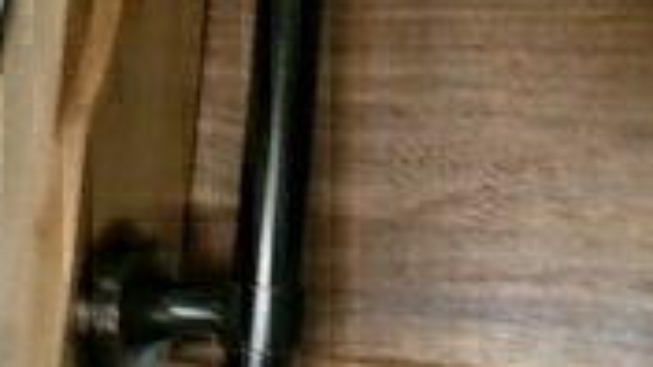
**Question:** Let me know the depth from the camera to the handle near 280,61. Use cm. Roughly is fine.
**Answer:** 34 centimeters

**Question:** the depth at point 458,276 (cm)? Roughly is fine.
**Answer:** 40 centimeters

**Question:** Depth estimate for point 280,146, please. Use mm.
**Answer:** 343 millimeters

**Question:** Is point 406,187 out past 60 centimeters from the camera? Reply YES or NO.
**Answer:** NO

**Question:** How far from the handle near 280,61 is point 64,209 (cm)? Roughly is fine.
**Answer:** 7 centimeters

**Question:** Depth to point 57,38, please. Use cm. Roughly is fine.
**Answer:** 33 centimeters

